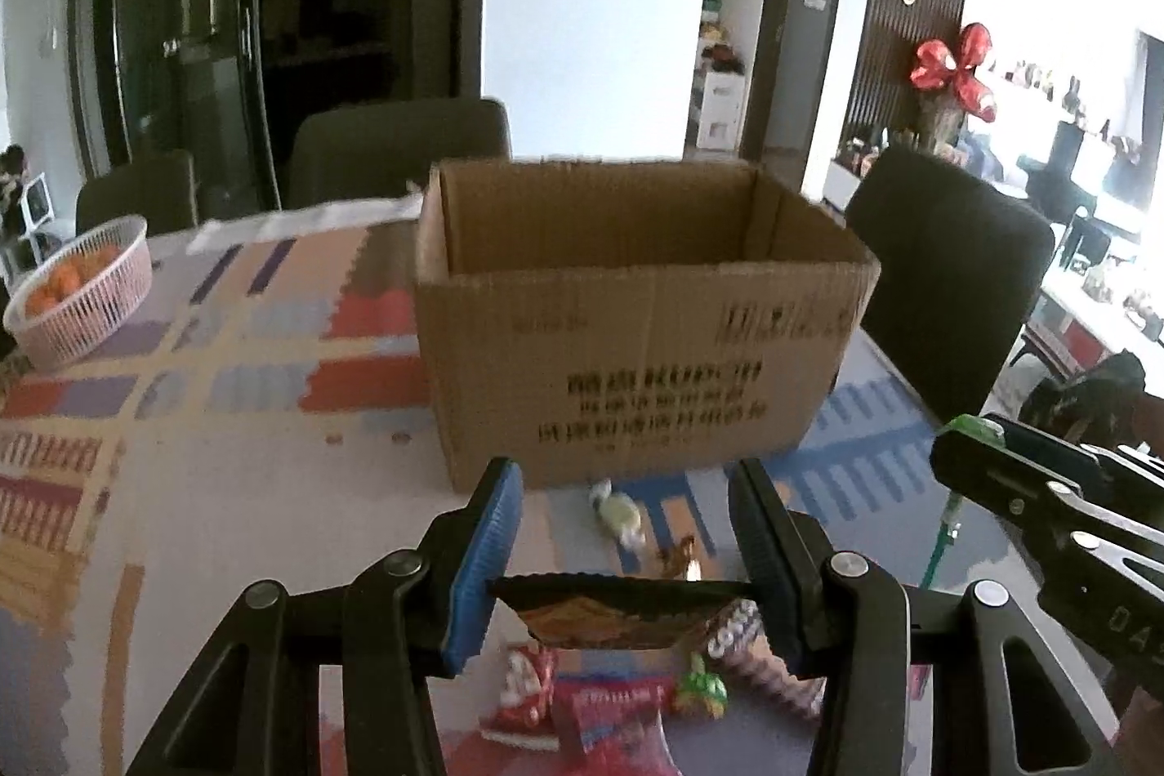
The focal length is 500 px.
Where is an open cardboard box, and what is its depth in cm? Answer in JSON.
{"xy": [631, 318], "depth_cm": 22.0}
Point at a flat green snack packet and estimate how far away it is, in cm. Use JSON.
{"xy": [610, 612], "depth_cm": 8.9}
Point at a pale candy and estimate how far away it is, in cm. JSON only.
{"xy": [619, 508], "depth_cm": 27.7}
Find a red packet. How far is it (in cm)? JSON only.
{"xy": [622, 749], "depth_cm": 15.1}
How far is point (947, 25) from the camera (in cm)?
188.2
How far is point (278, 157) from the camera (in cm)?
131.9
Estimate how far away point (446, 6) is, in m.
1.136
